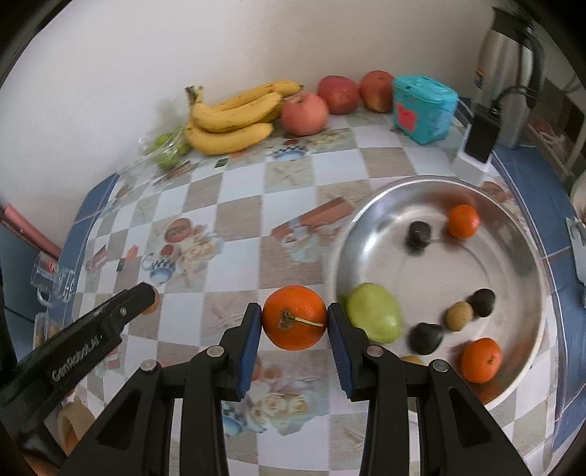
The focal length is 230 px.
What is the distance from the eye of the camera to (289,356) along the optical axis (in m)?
0.18

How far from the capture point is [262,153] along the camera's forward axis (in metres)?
0.32

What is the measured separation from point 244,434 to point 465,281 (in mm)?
258

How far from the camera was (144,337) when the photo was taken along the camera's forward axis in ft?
0.74

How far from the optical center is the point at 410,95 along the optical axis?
206 mm

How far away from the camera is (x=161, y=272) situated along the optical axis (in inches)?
10.41

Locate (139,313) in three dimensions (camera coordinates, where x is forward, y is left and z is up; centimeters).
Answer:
(12.3, 10.4, -4.2)

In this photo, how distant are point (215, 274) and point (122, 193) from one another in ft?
1.27

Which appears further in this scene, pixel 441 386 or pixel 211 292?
pixel 211 292

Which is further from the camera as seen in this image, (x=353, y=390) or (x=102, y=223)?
(x=102, y=223)

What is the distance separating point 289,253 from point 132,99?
519 millimetres

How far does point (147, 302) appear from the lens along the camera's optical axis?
0.438 feet

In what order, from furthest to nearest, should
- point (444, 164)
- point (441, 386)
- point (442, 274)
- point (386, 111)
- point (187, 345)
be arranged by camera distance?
point (386, 111) → point (444, 164) → point (187, 345) → point (442, 274) → point (441, 386)

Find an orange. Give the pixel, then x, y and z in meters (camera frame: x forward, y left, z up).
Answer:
(294, 318), at (0.105, -0.001, -0.032)

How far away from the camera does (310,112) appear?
0.27 metres

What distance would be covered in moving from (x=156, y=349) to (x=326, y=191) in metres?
0.28

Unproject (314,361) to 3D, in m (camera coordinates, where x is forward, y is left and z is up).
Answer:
(0.178, -0.020, -0.095)

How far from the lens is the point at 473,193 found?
177 millimetres
